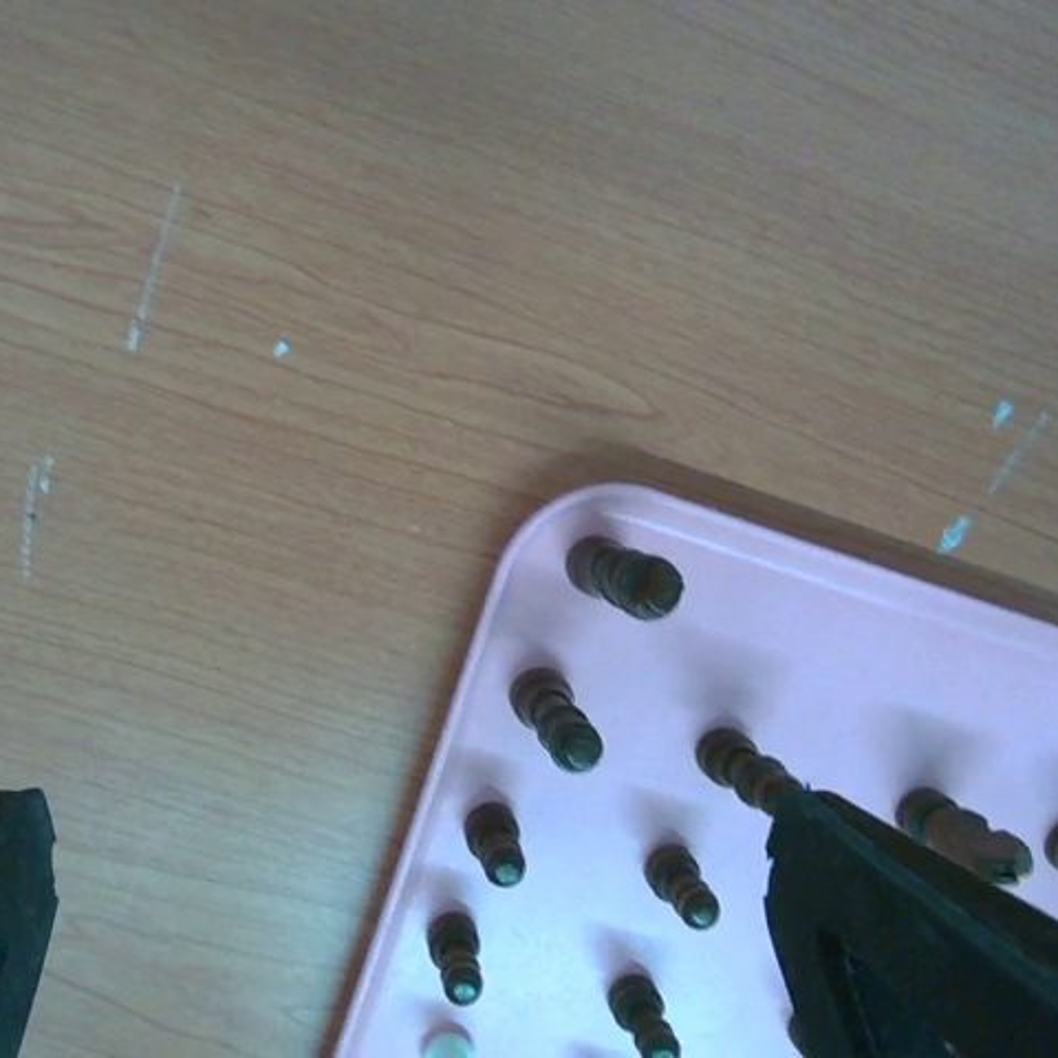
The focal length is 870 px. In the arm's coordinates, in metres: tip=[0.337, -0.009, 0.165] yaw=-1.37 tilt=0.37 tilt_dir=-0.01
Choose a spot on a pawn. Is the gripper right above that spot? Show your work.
Pawn: pixel (638, 583)
Spot straight below the gripper: (369, 614)
Gap right in the image ≈ 0.061 m
Gap up in the image ≈ 0.014 m
Image right, in the arm's axes = (cos(yaw), sin(yaw)) = (cos(-1.37), sin(-1.37)) = (0.199, -0.980)
Image up, in the arm's axes = (-sin(yaw), cos(yaw)) = (0.980, 0.199)
Move = gap right × image right + gap up × image up = 0.061 × (0.199, -0.980) + 0.014 × (0.980, 0.199) = (0.026, -0.057) m
New position = tip + move = (0.337, -0.009) + (0.026, -0.057) = (0.363, -0.066) m
Distance to move = √(0.026² + (-0.057)²) = 0.063 m
Lined up (within 0.02 m)? 0.063 ≥ 0.02, so no
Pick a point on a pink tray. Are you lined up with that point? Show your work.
Pink tray: pixel (871, 677)
Spot straight below the gripper: (369, 614)
Gap right in the image ≈ 0.150 m
Gap up in the image ≈ -0.021 m
Image right, in the arm's axes = (cos(yaw), sin(yaw)) = (cos(-1.37), sin(-1.37)) = (0.199, -0.980)
Image up, in the arm's axes = (-sin(yaw), cos(yaw)) = (0.980, 0.199)
Move = gap right × image right + gap up × image up = 0.150 × (0.199, -0.980) + (-0.021) × (0.980, 0.199) = (0.009, -0.151) m
New position = tip + move = (0.337, -0.009) + (0.009, -0.151) = (0.346, -0.160) m
Distance to move = √(0.009² + (-0.151)²) = 0.151 m
Lined up (within 0.02 m)? 0.151 ≥ 0.02, so no
